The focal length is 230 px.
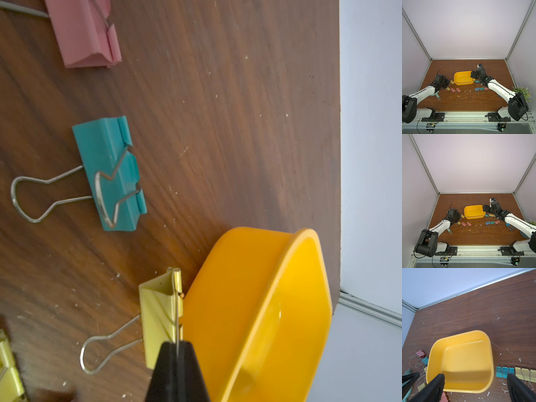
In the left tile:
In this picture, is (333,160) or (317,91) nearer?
(317,91)

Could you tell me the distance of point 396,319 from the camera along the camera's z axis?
67.6 centimetres

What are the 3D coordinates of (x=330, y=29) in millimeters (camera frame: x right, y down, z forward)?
(163, -205, 328)

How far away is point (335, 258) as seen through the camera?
1.991ft

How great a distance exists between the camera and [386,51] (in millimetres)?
344

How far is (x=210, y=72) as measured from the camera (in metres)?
0.174

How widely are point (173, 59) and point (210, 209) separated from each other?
0.107m

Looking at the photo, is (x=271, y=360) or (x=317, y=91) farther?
(x=317, y=91)

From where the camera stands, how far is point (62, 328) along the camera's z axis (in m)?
0.113

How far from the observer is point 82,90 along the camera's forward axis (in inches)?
4.21

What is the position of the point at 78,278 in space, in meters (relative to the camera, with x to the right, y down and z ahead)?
(-0.068, 0.040, 0.116)

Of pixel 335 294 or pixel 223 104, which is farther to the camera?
pixel 335 294

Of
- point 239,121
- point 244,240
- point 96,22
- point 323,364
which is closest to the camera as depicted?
point 96,22

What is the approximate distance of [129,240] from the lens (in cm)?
13.9

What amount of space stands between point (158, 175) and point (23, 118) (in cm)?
7.7

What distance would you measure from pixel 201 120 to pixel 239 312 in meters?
0.128

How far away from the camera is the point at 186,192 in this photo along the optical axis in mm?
172

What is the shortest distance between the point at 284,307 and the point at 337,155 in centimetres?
29.7

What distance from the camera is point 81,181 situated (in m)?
0.112

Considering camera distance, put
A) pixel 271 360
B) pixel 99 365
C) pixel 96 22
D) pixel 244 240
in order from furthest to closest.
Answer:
pixel 271 360
pixel 244 240
pixel 99 365
pixel 96 22

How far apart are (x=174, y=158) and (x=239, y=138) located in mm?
81

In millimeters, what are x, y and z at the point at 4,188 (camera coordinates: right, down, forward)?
(-84, -5, 87)

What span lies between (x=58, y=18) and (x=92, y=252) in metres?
0.102
